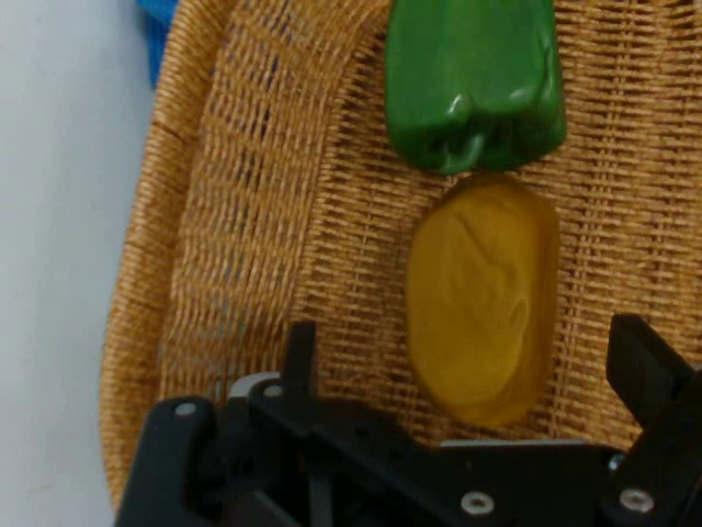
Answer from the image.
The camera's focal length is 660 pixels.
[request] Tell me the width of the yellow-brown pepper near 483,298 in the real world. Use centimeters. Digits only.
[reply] 5.4
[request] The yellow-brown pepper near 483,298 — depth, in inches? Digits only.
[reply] 8.6
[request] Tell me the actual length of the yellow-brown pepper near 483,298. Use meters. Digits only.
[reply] 0.087
